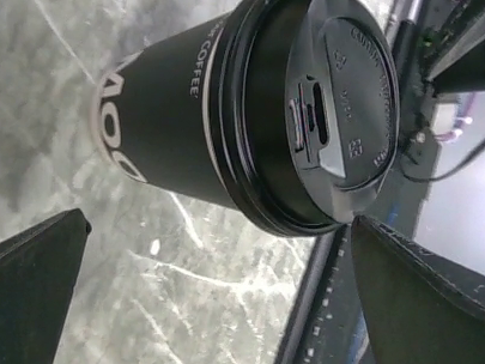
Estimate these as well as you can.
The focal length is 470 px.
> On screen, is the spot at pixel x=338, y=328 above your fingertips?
No.
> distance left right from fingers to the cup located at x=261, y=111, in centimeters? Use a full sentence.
The lateral offset of the cup located at x=261, y=111 from the gripper fingertips is 1.3 centimetres to the right.
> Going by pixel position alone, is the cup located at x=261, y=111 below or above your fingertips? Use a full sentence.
The cup located at x=261, y=111 appears above the fingertips in the image.
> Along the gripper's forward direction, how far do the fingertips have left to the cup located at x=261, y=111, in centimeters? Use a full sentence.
In the gripper's forward direction, the gap from the tips to the cup located at x=261, y=111 measures 1.6 centimetres.
